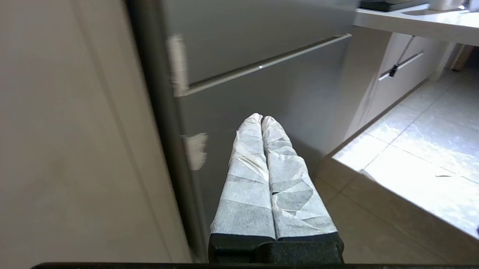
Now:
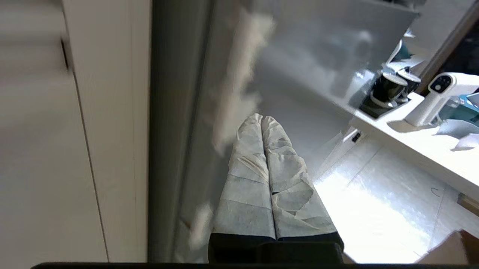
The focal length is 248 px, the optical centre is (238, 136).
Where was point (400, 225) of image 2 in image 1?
[468, 170]
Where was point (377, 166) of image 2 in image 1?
[437, 115]
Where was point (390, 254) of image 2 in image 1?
[454, 198]
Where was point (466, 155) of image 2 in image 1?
out of view
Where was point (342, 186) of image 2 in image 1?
[392, 136]
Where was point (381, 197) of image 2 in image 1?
[441, 144]
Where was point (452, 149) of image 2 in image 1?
out of view
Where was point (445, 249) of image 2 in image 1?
out of view
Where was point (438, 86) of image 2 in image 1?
out of view
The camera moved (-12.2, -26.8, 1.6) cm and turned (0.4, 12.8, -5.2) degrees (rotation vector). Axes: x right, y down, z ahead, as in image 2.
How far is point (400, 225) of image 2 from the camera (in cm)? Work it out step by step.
Same point in image 1: (468, 170)
Lens distortion: too large to triangulate
Estimated depth ~ 151.7 cm
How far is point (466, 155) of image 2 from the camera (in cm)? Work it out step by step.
Same point in image 1: out of view, so can't triangulate
Estimated depth ~ 65.6 cm
